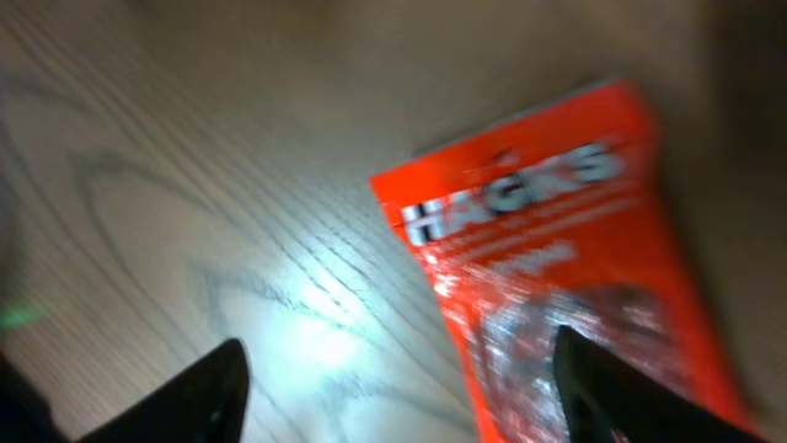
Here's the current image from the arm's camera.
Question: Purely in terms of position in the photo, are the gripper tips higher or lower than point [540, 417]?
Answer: higher

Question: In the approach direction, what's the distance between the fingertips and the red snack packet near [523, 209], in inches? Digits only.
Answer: 3

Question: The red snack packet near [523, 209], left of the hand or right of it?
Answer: right

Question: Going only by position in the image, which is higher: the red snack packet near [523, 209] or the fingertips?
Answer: the red snack packet near [523, 209]

